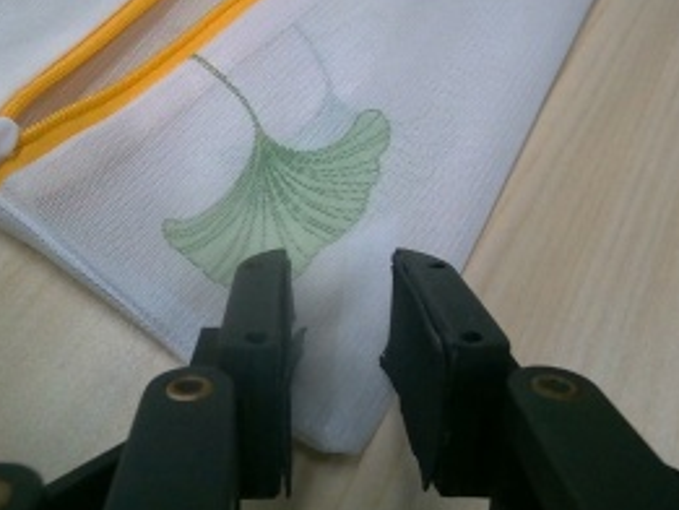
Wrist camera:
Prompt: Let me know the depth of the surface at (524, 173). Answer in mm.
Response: About 138 millimetres.

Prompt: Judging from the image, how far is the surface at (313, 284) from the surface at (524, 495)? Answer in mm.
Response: About 62 millimetres.

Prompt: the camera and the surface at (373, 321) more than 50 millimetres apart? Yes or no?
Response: yes

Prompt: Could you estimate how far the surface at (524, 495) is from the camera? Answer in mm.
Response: Close to 68 millimetres.

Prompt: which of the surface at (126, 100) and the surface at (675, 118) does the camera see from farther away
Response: That would be the surface at (675, 118).

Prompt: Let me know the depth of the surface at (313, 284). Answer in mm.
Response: It's 119 millimetres away.

